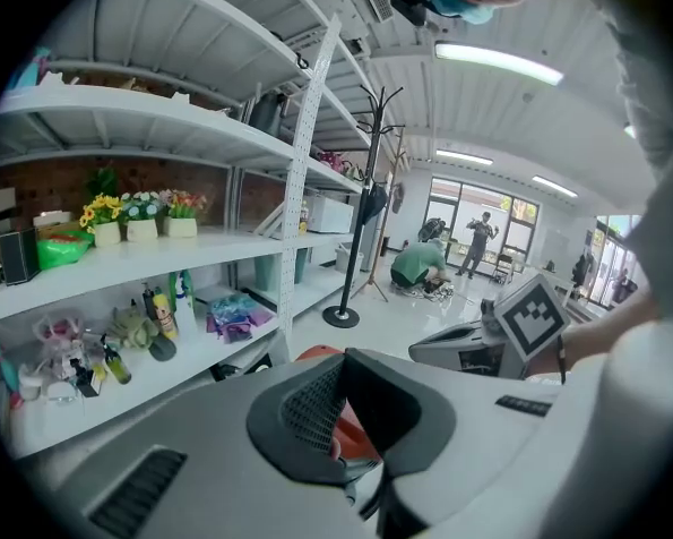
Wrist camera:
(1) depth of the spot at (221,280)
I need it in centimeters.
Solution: The depth is 113.1 cm.
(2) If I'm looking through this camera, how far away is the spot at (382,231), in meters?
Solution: Roughly 1.589 m from the viewpoint.
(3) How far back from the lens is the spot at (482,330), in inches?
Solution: That's 6.4 in.
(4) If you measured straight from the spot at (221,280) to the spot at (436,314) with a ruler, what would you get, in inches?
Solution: Just about 77.1 in.
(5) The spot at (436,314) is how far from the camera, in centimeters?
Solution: Around 156.6 cm.
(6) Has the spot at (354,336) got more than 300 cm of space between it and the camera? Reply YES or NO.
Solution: NO
